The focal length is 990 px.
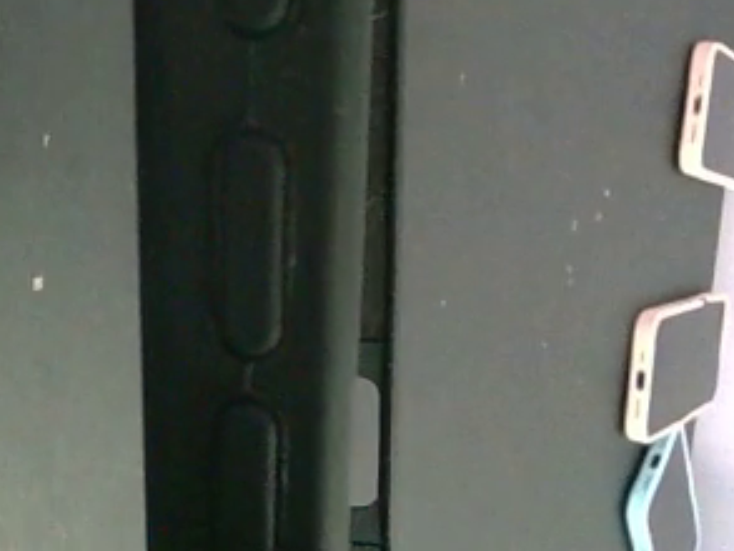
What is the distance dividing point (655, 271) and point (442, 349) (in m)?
0.245

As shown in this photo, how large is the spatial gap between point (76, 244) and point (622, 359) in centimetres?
40.3

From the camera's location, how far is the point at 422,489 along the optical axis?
388 millimetres

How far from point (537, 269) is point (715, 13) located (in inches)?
10.11

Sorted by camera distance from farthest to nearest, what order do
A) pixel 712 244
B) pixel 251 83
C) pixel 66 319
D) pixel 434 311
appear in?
pixel 712 244, pixel 434 311, pixel 66 319, pixel 251 83

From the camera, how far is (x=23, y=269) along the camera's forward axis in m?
0.209

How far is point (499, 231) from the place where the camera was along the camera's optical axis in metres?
0.411

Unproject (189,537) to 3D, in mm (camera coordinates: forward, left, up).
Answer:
(61, 11, -16)

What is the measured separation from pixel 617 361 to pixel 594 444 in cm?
4.6

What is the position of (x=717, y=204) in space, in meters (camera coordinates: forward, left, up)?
(0.675, -0.225, 0.047)

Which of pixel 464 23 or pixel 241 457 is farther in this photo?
pixel 464 23

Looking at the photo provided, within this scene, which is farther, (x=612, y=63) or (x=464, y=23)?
(x=612, y=63)

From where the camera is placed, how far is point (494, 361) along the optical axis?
0.426 meters

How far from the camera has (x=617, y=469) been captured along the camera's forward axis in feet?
1.937

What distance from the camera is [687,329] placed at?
0.625 meters

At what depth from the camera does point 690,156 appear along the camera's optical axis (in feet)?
1.927

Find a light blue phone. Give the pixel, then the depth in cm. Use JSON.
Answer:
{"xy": [660, 524], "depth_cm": 64.1}

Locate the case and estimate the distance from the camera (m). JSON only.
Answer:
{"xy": [254, 161], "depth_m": 0.055}

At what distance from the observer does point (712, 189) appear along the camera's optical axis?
66.5 centimetres
